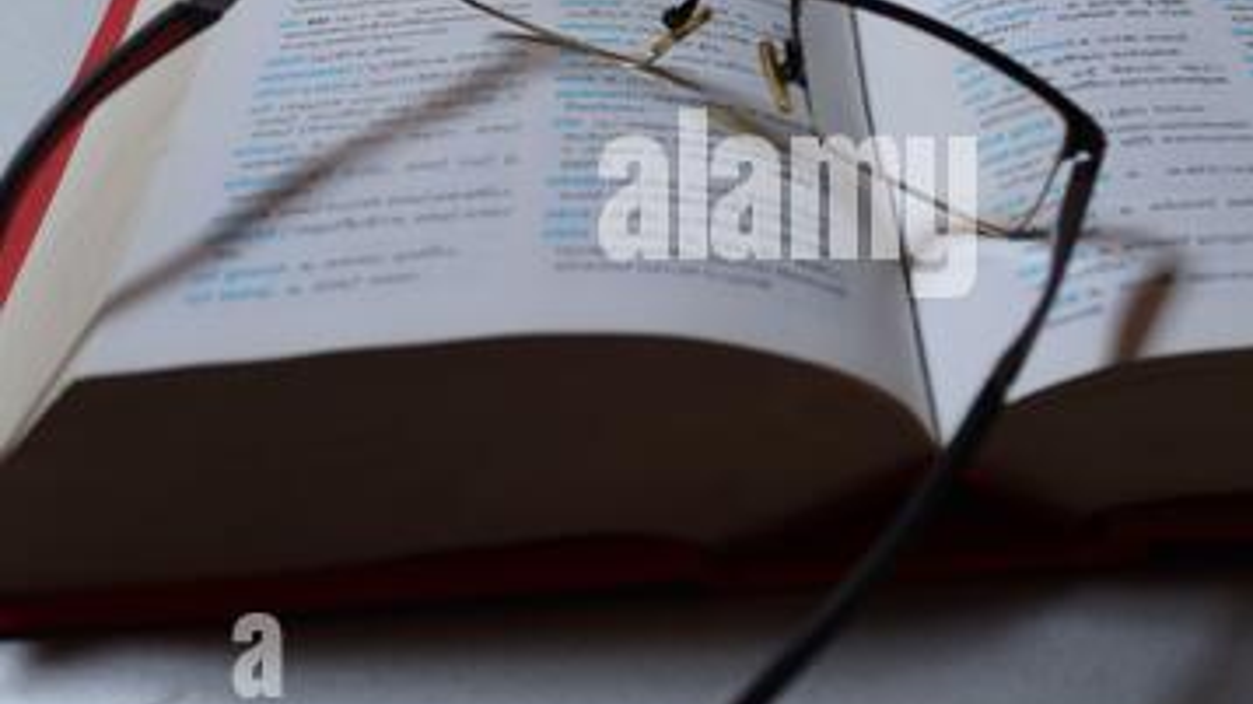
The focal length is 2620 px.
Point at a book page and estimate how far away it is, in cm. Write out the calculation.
Location: (474, 134)
Opposite edges: (145, 211), (845, 50)
Span in pixels = sqrt((845 - 145)**2 + (211 - 50)**2) = 718 px
Real span ~ 12.4 cm
Depth = focal length * real span / span in pixels = 2620 * 12.4 / 718 = 45.2 cm
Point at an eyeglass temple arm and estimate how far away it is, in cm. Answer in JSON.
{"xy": [929, 488], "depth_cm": 40.6}
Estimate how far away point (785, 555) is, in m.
0.441
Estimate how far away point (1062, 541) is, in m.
0.441
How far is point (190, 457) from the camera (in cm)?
41.9
